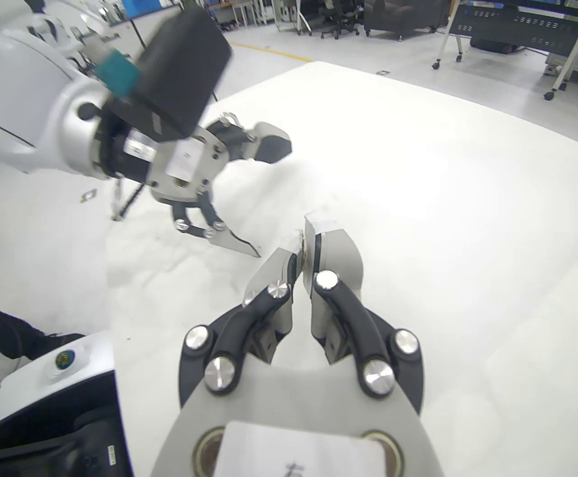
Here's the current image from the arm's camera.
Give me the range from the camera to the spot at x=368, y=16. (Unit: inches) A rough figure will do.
That's 117 in.

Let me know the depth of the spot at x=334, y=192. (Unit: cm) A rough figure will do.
Somewhere near 27 cm.

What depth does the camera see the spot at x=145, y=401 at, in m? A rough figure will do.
I'd say 0.16 m.

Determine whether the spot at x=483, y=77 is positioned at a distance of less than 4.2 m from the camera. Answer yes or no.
Yes.

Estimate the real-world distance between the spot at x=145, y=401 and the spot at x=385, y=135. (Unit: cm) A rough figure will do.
Somewhere around 42 cm.

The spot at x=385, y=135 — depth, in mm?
Its depth is about 324 mm.

